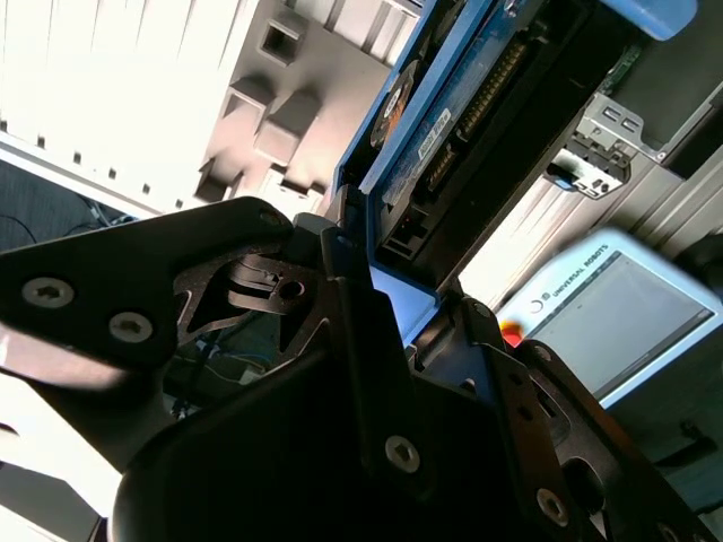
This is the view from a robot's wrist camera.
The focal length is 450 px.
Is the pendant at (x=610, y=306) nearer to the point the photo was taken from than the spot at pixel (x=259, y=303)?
No

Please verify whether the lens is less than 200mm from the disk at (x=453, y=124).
Yes

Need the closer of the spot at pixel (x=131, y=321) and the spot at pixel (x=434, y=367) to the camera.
The spot at pixel (x=131, y=321)

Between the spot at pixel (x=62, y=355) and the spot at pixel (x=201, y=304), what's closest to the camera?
The spot at pixel (x=62, y=355)

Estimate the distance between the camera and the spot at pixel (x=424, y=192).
132mm

